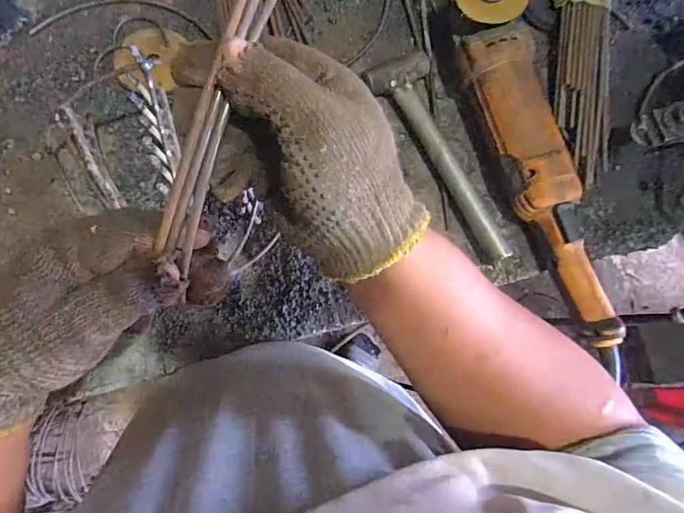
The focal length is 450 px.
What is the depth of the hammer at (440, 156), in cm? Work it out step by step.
Edge pixels: (392, 60), (494, 263)
True size across the line of sight ≈ 23.9 cm
Apparent size = √((494 - 392)² + (263 - 60)²) = 227 px
Depth = focal length × true size / apparent size = 450 × 23.9 / 227 = 47.4 cm
